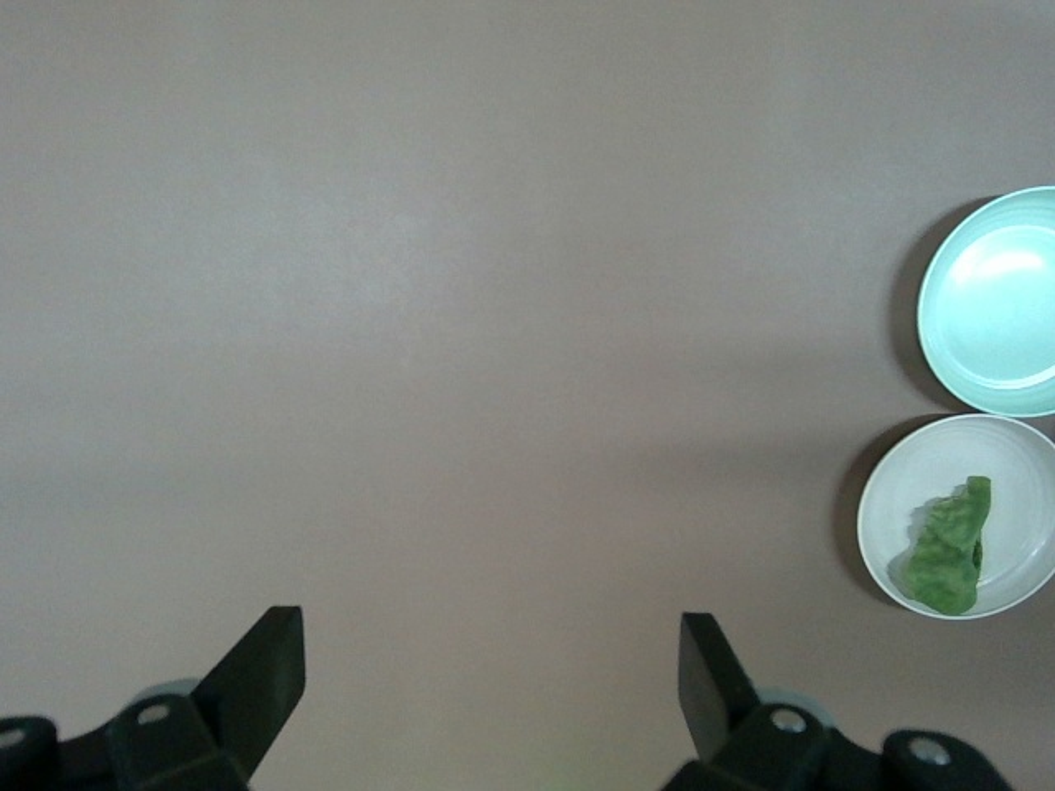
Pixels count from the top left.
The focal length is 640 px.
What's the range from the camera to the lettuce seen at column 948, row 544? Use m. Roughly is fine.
0.58 meters.
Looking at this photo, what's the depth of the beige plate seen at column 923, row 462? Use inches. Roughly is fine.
23 inches.
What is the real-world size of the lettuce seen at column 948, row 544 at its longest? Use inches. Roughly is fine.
4 inches.
